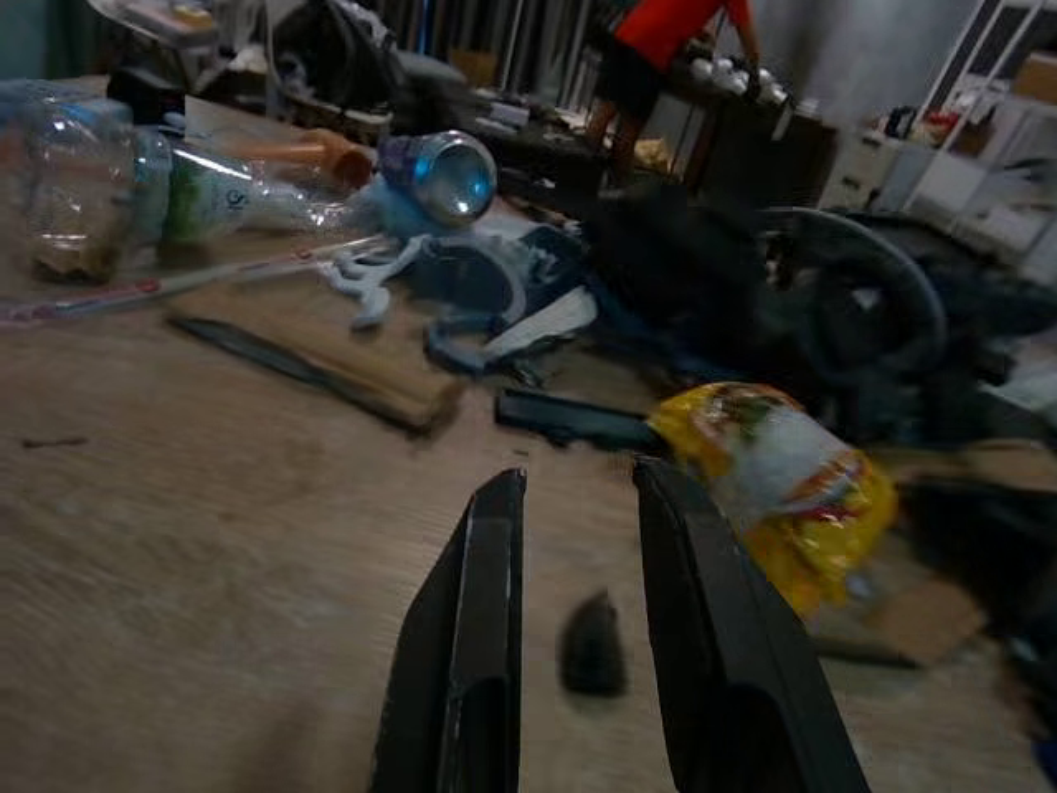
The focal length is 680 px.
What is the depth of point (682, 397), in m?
0.29
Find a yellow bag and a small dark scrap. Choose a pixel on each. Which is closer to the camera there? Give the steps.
Yellow bag: at (778, 481), depth ~ 25.1 cm
Small dark scrap: at (588, 646), depth ~ 21.0 cm
Compare the depths: 21.0 < 25.1
Closer to the camera: small dark scrap
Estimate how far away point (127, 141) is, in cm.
33.2
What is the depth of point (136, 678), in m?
0.17
